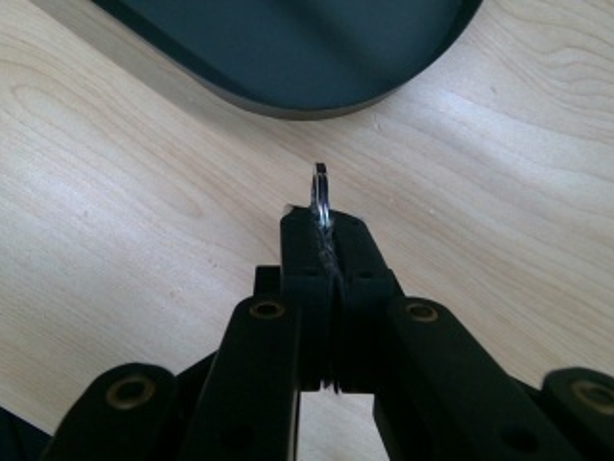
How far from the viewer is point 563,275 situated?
209mm

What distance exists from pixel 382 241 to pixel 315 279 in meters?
0.13

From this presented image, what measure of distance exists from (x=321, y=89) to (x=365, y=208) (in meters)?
0.06

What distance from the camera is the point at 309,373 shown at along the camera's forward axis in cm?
8.1

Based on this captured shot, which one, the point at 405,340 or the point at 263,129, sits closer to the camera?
the point at 405,340

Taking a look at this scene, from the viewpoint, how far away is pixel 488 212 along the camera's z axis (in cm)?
20.3

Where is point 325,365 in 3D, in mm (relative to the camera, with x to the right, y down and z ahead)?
(3, 26, 82)

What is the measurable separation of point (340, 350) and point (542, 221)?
16.5 centimetres

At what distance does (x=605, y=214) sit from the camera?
0.21 meters

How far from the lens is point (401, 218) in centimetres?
20.1

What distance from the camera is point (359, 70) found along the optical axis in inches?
7.54

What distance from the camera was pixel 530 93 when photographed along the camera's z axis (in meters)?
0.20

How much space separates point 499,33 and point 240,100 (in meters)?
0.12

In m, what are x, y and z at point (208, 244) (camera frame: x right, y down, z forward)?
(-0.047, 0.007, 0.196)

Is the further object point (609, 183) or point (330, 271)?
point (609, 183)

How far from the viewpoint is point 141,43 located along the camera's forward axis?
0.18m

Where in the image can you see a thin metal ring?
(321, 196)

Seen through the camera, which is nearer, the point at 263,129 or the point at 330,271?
the point at 330,271
